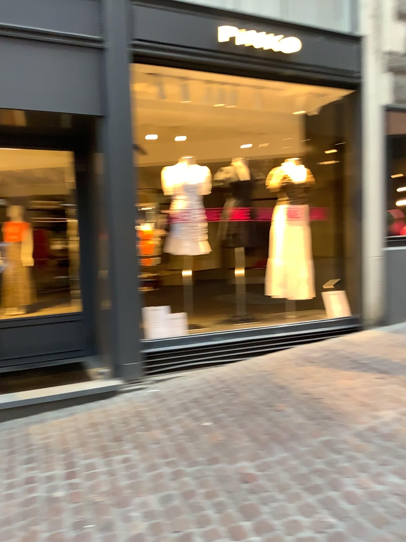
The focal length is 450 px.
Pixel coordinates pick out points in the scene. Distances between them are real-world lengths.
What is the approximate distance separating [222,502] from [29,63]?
11.0 feet

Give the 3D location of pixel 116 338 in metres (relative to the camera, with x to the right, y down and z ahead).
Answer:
(-0.73, 0.63, 3.83)

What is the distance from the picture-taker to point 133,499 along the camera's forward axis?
7.38 ft

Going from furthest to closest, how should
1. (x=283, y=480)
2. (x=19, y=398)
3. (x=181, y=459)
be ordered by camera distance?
(x=19, y=398) > (x=181, y=459) > (x=283, y=480)

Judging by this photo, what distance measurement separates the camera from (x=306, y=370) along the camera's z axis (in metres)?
3.80

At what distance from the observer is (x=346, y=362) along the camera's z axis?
3877 mm

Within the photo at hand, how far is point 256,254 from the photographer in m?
4.85

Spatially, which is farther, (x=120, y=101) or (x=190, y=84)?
(x=190, y=84)

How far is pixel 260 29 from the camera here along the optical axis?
423cm

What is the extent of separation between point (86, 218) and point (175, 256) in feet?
3.56

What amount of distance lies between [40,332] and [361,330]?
335 centimetres

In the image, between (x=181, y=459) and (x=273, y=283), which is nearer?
(x=181, y=459)

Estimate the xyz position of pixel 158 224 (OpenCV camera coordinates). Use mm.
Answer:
(-422, -393, 4340)

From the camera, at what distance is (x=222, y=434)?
2857 mm

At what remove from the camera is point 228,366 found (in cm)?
416

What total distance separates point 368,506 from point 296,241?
10.1ft

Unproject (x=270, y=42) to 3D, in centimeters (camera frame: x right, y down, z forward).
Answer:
(65, -212, 427)

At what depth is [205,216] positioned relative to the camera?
4320 mm

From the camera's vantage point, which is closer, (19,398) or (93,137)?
(19,398)

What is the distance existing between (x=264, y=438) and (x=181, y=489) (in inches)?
26.1

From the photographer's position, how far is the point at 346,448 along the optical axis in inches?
98.9

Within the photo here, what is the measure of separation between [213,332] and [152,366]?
0.67m

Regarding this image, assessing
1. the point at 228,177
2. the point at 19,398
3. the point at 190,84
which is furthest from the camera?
the point at 228,177
